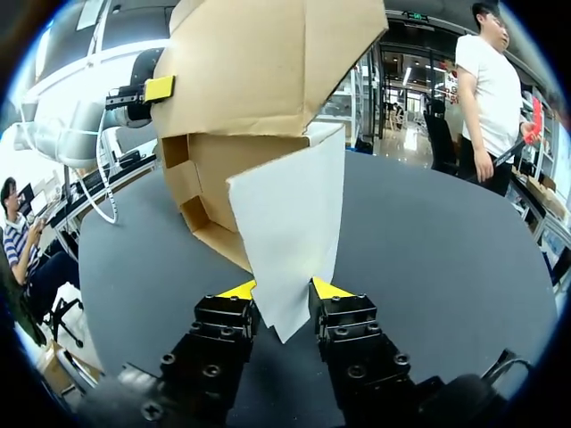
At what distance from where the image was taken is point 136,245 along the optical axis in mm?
221

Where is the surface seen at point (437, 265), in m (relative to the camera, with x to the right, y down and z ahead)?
(0.171, 0.058, 0.158)

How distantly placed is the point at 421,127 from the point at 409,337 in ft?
17.737

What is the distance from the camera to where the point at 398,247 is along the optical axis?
192 millimetres

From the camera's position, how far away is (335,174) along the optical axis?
0.091 metres

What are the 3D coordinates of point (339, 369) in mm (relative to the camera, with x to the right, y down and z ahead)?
(17, 51, 45)

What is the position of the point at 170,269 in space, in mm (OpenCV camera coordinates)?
(-138, 65, 184)

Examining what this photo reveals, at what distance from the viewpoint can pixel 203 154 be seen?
0.192 meters

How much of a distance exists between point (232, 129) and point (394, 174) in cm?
39.7

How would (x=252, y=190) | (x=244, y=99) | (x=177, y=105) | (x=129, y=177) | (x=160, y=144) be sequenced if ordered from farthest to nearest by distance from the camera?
(x=129, y=177)
(x=160, y=144)
(x=177, y=105)
(x=244, y=99)
(x=252, y=190)

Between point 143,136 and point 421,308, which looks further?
point 143,136

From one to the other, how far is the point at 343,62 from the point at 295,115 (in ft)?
0.097

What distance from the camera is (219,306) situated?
0.074 metres

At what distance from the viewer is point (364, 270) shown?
0.172 meters

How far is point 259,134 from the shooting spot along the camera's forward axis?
0.271 ft

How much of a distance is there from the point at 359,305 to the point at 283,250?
44mm

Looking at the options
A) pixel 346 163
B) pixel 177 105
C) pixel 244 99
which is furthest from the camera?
pixel 346 163

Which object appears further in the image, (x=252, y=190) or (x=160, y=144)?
(x=160, y=144)

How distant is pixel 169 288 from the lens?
0.532 feet

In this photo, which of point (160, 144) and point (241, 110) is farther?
point (160, 144)

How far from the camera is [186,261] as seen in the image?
19.6 cm

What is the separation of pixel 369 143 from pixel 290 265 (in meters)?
2.689

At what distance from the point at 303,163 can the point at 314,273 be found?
0.067m
